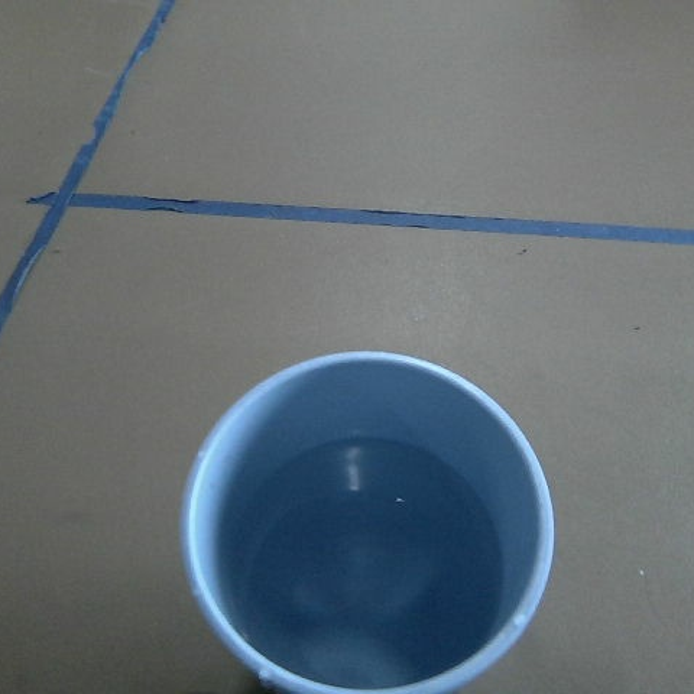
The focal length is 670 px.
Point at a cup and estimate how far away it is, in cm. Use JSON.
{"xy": [362, 570], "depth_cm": 22.8}
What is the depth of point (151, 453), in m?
0.268
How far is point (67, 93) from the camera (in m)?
0.411
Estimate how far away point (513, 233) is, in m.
0.336
